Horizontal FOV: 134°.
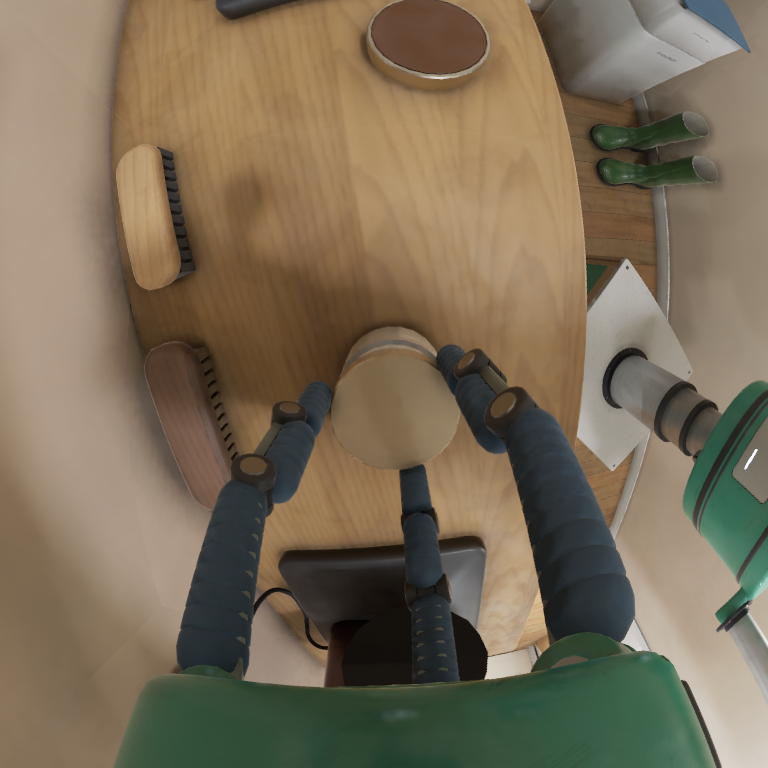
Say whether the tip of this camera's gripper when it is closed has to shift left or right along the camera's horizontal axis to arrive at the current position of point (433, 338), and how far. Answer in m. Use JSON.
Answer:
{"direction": "right", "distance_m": 0.029}

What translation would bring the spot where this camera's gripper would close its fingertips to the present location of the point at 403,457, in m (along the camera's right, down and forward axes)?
(0.005, 0.022, 0.013)

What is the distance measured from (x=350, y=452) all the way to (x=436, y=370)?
0.065 metres

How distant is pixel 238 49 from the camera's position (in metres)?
0.138

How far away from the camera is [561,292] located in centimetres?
21.1

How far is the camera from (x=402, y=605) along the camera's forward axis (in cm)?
31.9

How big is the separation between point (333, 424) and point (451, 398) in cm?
6.3

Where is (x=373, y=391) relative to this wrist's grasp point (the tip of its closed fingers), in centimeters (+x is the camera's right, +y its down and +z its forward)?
(-1.1, -1.5, -0.2)

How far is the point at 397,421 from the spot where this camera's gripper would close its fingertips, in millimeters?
5

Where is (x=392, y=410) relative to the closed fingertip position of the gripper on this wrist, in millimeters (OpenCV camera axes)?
(-1, -5, 2)

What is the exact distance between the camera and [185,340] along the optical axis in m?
0.226

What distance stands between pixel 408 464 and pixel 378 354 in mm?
65

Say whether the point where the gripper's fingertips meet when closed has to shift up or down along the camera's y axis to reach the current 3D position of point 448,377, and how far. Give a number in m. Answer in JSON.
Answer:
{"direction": "up", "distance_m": 0.022}

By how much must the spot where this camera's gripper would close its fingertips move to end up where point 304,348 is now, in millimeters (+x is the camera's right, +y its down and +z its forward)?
(-62, -44, 63)

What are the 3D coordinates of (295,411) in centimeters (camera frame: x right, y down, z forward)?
(-3.6, 1.1, 13.1)

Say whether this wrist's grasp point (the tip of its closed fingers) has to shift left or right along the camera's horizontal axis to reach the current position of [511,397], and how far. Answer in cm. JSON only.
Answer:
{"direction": "right", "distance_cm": 2.9}

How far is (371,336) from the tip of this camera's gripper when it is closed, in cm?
6.5

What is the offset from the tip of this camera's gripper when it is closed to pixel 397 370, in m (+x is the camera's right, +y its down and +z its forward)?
(0.001, -0.026, -0.006)

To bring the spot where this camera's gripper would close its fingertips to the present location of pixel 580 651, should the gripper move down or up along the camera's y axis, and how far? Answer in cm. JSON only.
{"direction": "down", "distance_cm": 1.7}

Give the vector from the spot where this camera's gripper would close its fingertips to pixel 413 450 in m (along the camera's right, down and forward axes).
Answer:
(0.011, 0.017, 0.011)
